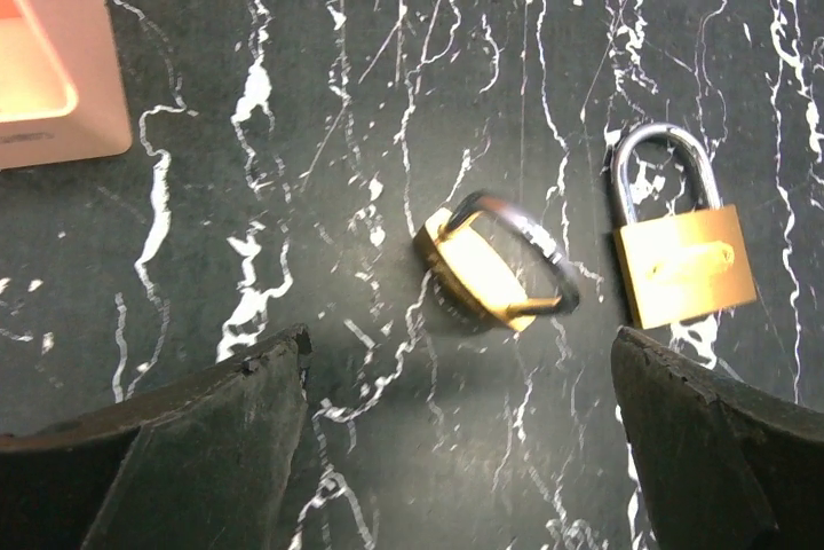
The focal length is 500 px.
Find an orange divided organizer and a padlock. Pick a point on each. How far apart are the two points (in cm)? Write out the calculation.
Orange divided organizer: pixel (62, 123), depth ≈ 17.3 cm
Padlock: pixel (686, 266), depth ≈ 24.1 cm
Offset in the image plane ≈ 25.5 cm
Depth offset = 24.1 − 17.3 = 6.8 cm
Distance = √(offset in the image plane² + depth offset²) = √(25.5² + 6.8²) = 26.4 cm
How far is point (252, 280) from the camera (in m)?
0.216
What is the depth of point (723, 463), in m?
0.085
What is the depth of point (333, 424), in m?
0.219
